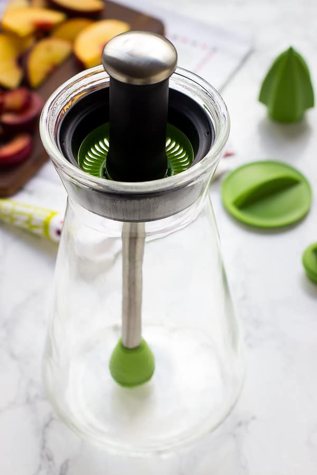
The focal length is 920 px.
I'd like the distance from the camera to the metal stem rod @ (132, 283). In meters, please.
0.564 m
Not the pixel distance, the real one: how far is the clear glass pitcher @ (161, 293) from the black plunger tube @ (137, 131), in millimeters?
181 mm
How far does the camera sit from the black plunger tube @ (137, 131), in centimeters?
47.2 cm
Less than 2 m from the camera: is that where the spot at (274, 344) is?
Yes
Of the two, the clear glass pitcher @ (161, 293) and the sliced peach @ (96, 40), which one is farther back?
The sliced peach
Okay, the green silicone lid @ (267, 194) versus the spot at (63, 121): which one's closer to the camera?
The spot at (63, 121)
